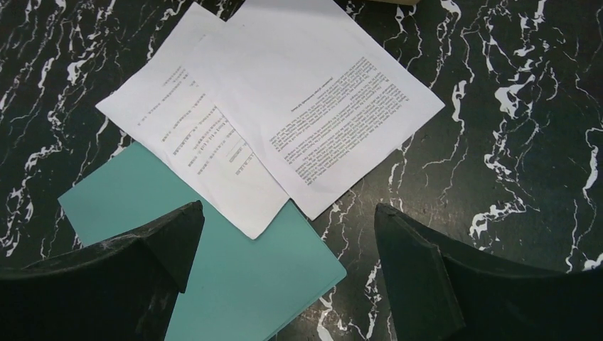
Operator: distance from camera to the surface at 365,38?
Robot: 15.6 inches.
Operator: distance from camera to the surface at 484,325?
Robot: 2.5 inches.
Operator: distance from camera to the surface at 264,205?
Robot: 14.6 inches.
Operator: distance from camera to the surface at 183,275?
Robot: 5.0 inches.
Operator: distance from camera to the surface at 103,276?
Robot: 2.9 inches.
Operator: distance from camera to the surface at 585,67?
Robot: 13.5 inches.
